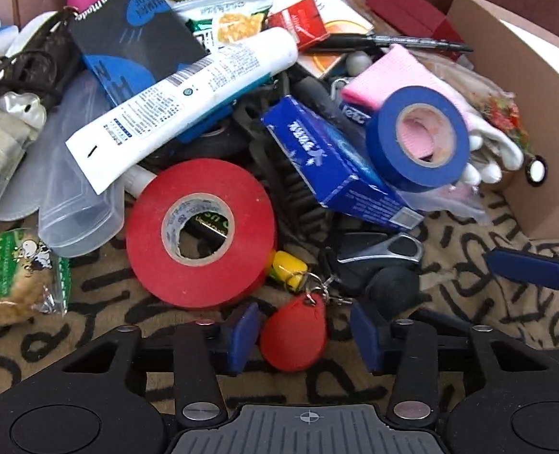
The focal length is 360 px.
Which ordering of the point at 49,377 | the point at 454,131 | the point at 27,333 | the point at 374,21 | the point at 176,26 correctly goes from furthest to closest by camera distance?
1. the point at 374,21
2. the point at 176,26
3. the point at 454,131
4. the point at 27,333
5. the point at 49,377

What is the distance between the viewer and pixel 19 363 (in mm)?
129

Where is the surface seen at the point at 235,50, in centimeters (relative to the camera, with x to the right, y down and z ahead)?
(-2.6, -9.6, 17.9)

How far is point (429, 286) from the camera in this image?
0.197 metres

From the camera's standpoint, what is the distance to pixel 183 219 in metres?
0.173

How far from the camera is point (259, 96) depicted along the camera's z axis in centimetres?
21.3

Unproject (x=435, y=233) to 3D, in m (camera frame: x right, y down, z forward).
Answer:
(0.103, 0.005, 0.223)

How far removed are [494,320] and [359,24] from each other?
0.748 feet

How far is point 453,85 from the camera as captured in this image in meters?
0.207

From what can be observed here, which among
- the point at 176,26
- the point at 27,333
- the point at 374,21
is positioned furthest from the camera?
the point at 374,21

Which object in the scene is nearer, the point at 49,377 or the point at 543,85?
the point at 49,377

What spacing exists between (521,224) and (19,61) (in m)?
0.425

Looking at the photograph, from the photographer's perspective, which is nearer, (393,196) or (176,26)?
(393,196)

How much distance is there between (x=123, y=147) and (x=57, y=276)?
7.2cm

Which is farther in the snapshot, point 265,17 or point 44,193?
point 265,17

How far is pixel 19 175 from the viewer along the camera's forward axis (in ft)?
0.606

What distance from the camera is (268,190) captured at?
0.711 feet

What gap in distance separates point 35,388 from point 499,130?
259 mm

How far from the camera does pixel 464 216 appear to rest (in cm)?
24.1

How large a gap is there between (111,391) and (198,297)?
9.1 cm

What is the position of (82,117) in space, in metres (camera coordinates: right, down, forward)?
(-0.122, -0.066, 0.190)

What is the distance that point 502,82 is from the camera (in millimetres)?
263

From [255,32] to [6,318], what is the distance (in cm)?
21.7
